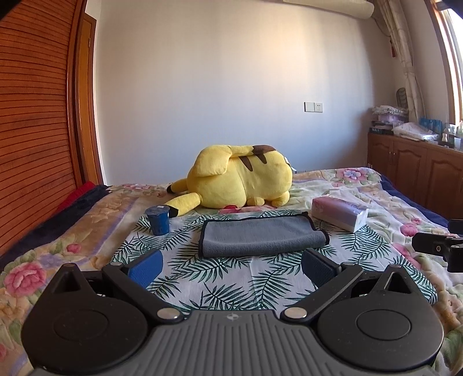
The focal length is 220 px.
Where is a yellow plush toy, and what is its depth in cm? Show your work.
Position in the image: (237, 180)
Opposite edges: (227, 145), (232, 205)
Span in the image = √((232 − 227)² + (205 − 145)²) = 60 px
Actual span ≈ 21.9 cm
Depth = focal length × actual span ÷ span in the image = 220 × 21.9 ÷ 60 = 80.3 cm
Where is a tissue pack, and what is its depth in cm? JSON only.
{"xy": [339, 214], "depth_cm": 53.9}
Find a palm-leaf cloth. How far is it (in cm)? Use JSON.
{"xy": [219, 277], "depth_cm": 39.1}
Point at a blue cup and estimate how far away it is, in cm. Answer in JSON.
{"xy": [158, 221], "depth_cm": 53.7}
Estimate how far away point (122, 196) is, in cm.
83.5
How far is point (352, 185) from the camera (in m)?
0.92
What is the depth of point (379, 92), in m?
1.54
